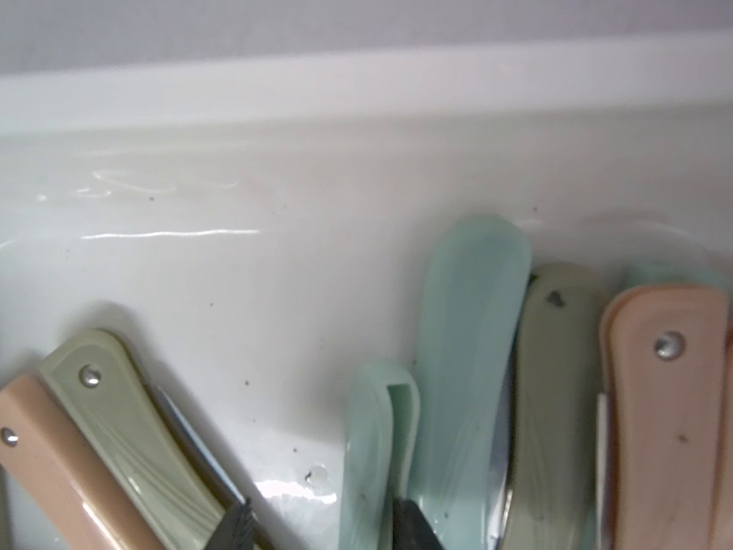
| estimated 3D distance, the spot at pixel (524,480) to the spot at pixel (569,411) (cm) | 2 |
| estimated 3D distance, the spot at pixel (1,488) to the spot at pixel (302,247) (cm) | 11 |
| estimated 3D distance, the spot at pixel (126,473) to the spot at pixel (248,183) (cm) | 8 |
